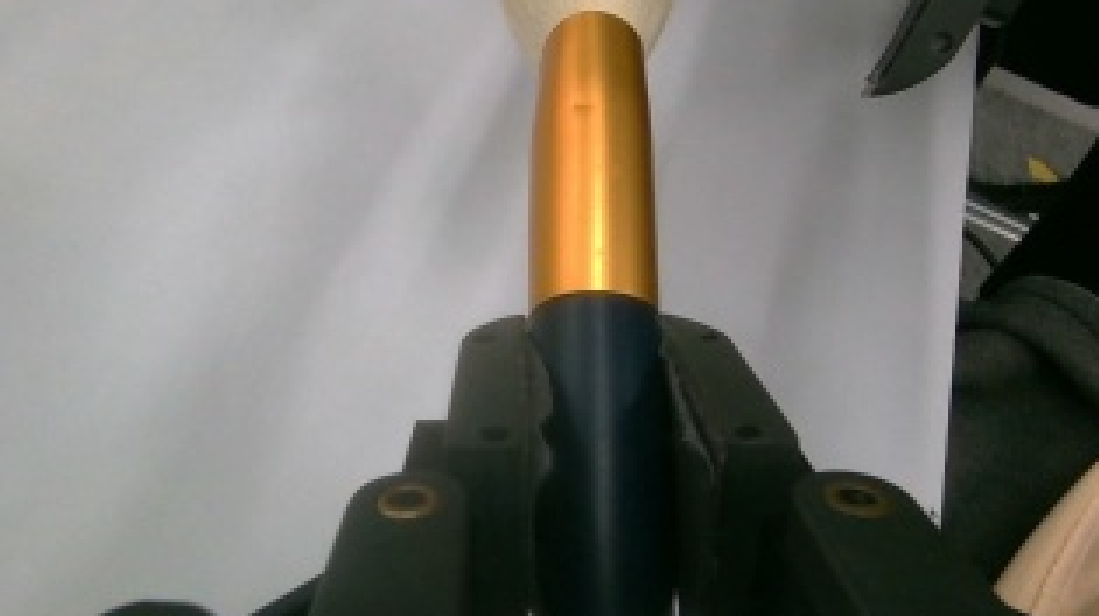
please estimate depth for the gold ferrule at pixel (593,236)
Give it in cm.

Depth: 8.5 centimetres.

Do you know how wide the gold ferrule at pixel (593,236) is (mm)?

It measures about 14 millimetres.

